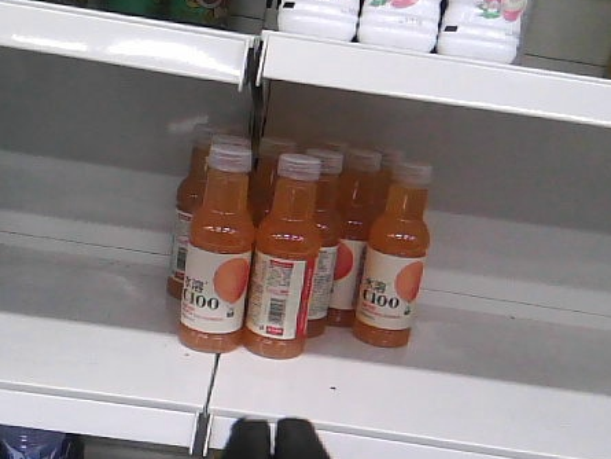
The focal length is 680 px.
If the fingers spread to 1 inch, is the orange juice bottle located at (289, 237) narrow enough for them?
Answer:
No
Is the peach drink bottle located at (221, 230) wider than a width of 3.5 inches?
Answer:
No
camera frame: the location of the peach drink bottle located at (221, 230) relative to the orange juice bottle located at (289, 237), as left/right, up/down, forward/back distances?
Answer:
2.5 inches to the left, 0.2 inches up, 0.3 inches back
